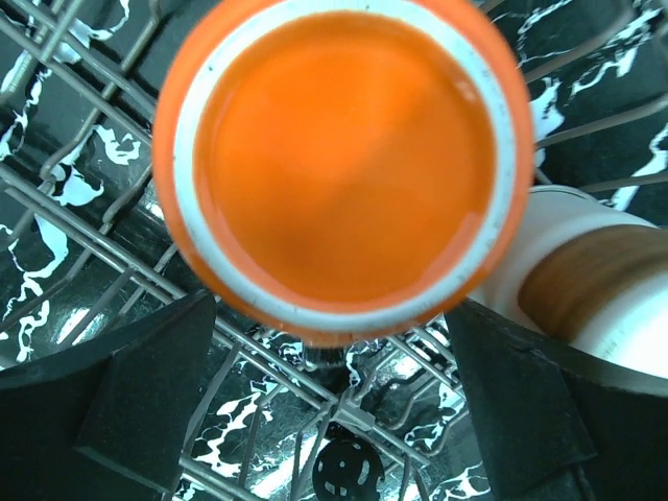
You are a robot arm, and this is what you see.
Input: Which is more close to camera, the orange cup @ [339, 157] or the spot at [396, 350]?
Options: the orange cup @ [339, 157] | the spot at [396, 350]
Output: the orange cup @ [339, 157]
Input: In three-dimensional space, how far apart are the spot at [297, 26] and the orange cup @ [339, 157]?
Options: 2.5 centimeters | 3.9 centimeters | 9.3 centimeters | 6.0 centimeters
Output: 2.5 centimeters
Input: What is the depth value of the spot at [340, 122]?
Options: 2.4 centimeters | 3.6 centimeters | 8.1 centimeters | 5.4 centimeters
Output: 8.1 centimeters
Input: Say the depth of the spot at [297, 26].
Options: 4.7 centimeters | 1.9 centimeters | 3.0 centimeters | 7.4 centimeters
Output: 7.4 centimeters
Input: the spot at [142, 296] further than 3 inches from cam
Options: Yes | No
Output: Yes
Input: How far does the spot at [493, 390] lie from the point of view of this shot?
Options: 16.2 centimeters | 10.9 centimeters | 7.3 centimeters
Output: 10.9 centimeters
